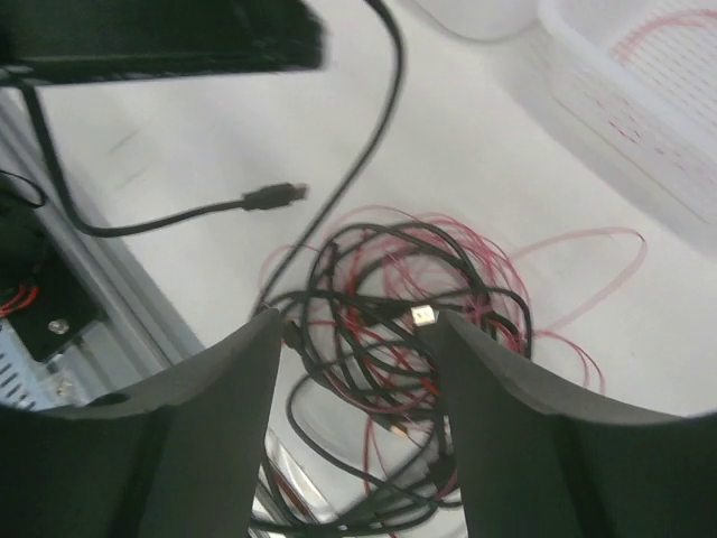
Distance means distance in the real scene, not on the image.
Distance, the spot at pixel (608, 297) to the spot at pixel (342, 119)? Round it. ~29 centimeters
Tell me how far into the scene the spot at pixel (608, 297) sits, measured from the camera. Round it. Somewhere near 36 centimeters.
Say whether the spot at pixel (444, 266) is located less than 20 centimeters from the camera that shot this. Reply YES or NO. NO
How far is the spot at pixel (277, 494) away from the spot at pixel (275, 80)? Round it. roughly 39 centimeters
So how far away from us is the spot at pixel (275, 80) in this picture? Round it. 44 centimeters from the camera.
